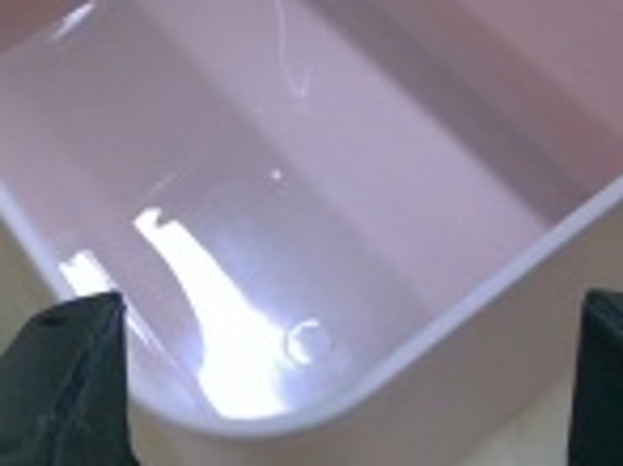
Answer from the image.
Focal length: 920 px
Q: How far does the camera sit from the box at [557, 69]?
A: 27.7 cm
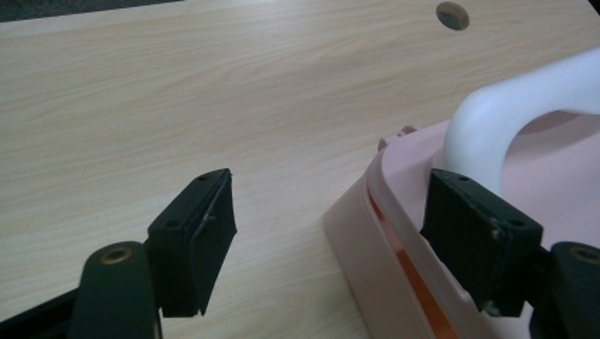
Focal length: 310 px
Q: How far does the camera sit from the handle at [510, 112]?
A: 13.7 cm
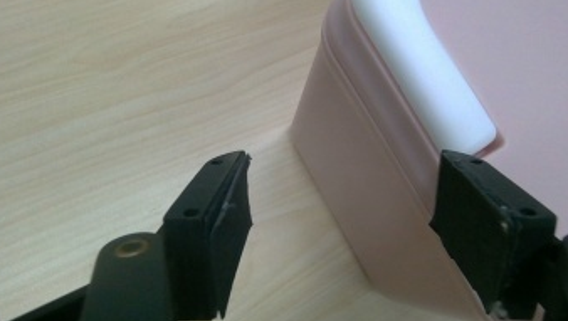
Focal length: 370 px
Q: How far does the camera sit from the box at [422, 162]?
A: 12.3 cm
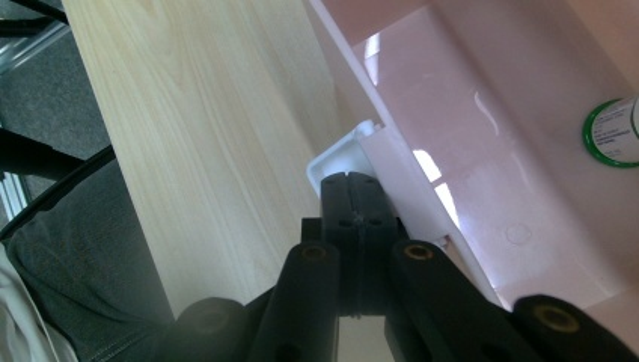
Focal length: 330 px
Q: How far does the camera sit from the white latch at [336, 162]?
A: 12.4 cm
